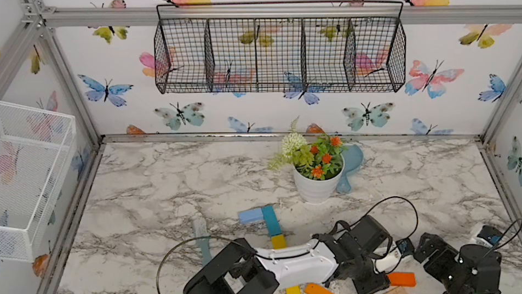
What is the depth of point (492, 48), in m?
1.04
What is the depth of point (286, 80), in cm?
112.4
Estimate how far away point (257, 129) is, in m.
1.28
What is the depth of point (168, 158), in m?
1.19
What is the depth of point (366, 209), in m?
1.07
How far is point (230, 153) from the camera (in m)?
1.21
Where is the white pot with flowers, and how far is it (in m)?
(316, 163), 0.989 m
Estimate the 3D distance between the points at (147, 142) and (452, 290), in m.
0.92
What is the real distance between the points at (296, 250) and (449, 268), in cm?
32.7
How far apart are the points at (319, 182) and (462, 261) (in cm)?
39.3
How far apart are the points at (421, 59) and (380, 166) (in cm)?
30.4
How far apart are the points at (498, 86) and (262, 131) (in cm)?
67.8
